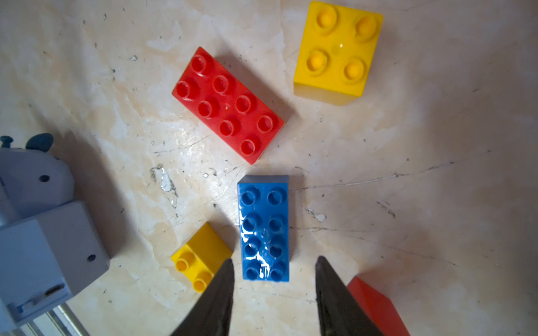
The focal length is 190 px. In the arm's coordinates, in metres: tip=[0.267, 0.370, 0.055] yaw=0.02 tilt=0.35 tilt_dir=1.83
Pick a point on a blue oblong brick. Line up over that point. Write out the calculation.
Blue oblong brick: pixel (264, 230)
Spot straight below the gripper: (275, 246)
Error right in the picture: about -0.007 m
Error up in the picture: about 0.008 m
Picture right, in the arm's axes = (cos(yaw), sin(yaw)) = (cos(0.02), sin(0.02)) = (1.000, 0.020)
Picture up, in the arm's axes = (-sin(yaw), cos(yaw)) = (-0.020, 1.000)
Move = error right * picture right + error up * picture up = -0.007 * (1.000, 0.020) + 0.008 * (-0.020, 1.000) = (-0.007, 0.008) m
Goal = tip + move = (0.267, 0.370) + (-0.007, 0.008) = (0.260, 0.378) m
Length of the move = sqrt((-0.007)^2 + 0.008^2) = 0.011 m
Lined up before moving (within 0.02 m)? 0.011 < 0.02, so yes
